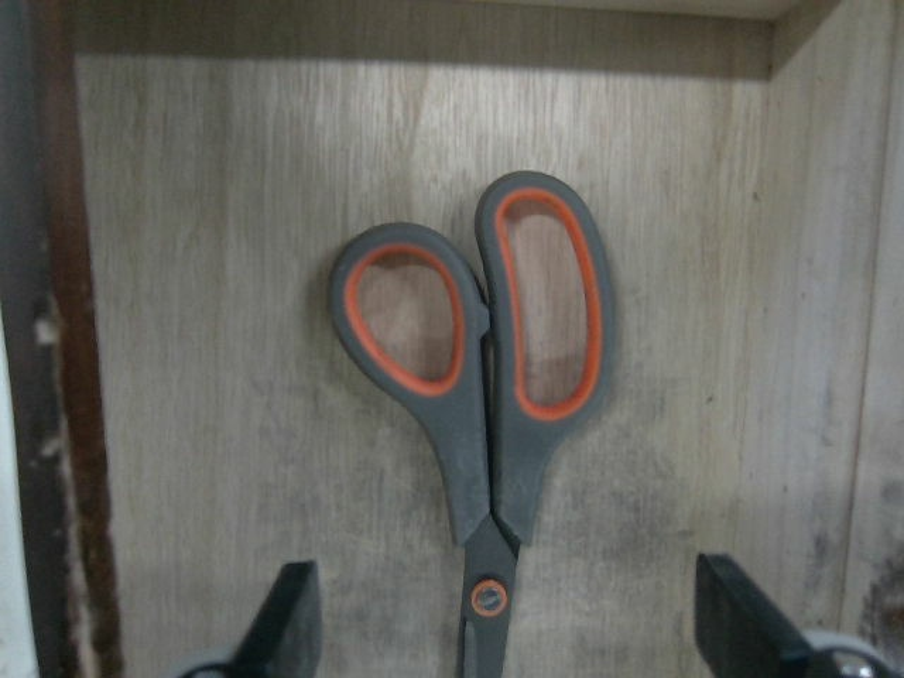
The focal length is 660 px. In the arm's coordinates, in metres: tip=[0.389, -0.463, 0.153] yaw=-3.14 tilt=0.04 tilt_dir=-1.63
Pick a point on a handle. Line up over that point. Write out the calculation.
Handle: pixel (528, 427)
Where the gripper would land: (497, 537)
Error right in the image ≈ 0.009 m
Error up in the image ≈ 0.032 m
Image right, in the arm's axes = (cos(yaw), sin(yaw)) = (cos(-3.14), sin(-3.14)) = (-1.000, -0.002)
Image up, in the arm's axes = (-sin(yaw), cos(yaw)) = (0.002, -1.000)
Move = error right × image right + error up × image up = 0.009 × (-1.000, -0.002) + 0.032 × (0.002, -1.000) = (-0.009, -0.032) m
Target = tip + move = (0.389, -0.463) + (-0.009, -0.032) = (0.380, -0.495) m
Distance to move = √((-0.009)² + (-0.032)²) = 0.033 m
Lined up to begin with (within 0.02 m)? 0.033 ≥ 0.02, so no
